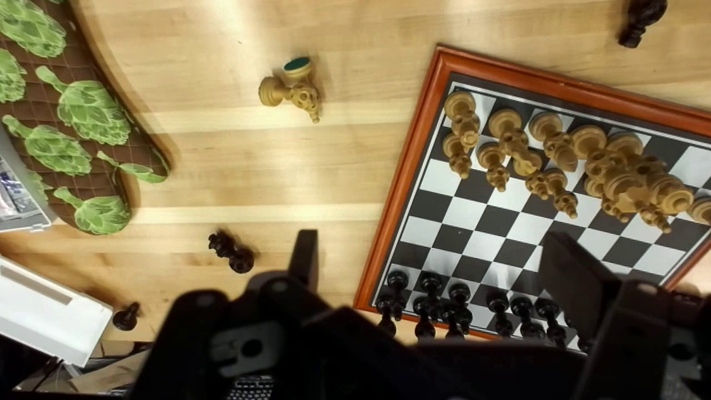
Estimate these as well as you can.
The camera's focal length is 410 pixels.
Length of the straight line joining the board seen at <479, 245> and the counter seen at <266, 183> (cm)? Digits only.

27.1

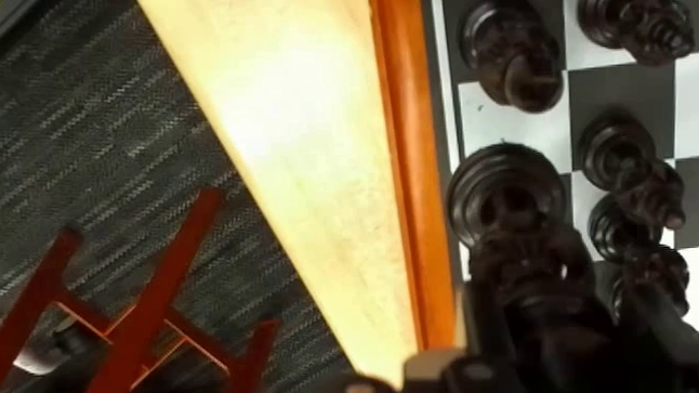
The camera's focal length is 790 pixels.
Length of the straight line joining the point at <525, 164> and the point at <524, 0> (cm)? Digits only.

8.7

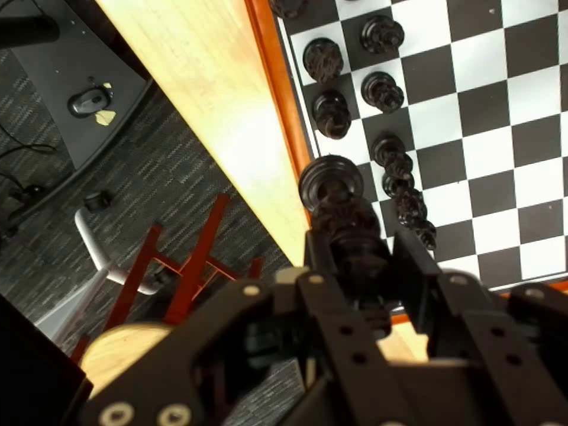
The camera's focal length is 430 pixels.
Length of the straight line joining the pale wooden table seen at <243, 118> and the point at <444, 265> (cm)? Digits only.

24.0

